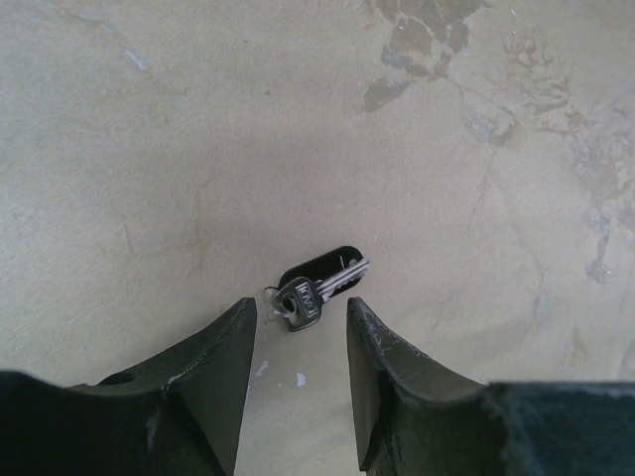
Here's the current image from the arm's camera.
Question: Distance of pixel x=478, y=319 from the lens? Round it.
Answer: Around 25 cm.

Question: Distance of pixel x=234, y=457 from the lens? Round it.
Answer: Around 11 cm.

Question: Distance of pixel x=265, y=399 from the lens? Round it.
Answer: Around 18 cm.

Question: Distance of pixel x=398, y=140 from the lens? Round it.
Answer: Around 21 cm.

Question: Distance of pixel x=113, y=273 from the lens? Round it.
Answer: Around 15 cm.

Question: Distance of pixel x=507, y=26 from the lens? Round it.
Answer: Around 25 cm.

